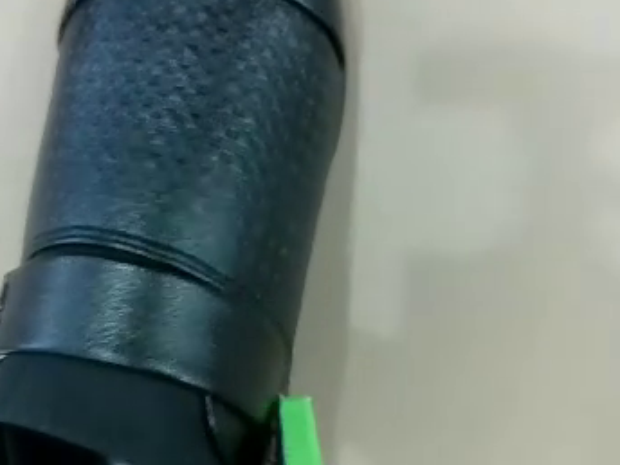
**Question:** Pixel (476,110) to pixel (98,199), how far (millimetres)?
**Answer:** 111

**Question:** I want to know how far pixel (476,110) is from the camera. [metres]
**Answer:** 0.187

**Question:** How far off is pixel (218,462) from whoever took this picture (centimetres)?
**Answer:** 11.5

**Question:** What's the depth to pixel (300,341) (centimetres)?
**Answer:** 20.9

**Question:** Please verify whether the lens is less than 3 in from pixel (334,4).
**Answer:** No

